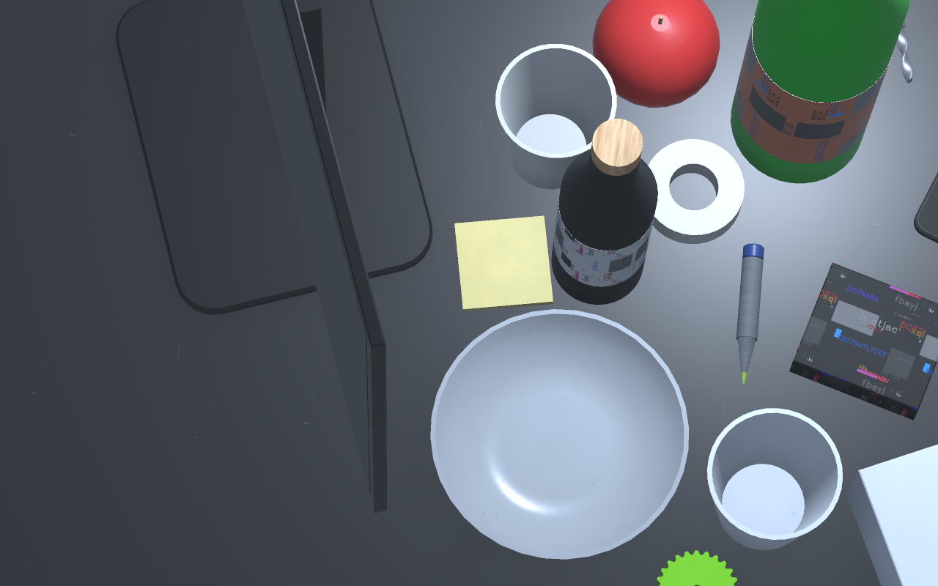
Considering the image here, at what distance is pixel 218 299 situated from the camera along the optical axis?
8.009 feet

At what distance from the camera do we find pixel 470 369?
7.935ft

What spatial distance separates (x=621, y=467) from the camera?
2.420 meters

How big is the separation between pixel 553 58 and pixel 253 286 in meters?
0.242

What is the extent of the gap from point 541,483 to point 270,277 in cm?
21.9

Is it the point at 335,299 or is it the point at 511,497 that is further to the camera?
the point at 511,497

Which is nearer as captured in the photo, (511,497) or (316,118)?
(316,118)

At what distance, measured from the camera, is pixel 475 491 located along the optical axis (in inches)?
94.61

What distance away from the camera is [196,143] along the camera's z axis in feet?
8.110

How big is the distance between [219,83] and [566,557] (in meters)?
0.392

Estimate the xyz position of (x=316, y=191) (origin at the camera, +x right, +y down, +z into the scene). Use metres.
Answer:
(-0.083, -0.055, 2.079)

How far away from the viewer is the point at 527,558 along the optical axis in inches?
94.70

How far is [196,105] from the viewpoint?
2480 millimetres

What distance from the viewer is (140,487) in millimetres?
2414

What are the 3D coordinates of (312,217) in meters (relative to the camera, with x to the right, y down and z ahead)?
(-0.090, -0.043, 2.181)

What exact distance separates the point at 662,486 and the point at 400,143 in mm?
286

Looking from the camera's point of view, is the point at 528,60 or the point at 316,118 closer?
the point at 316,118
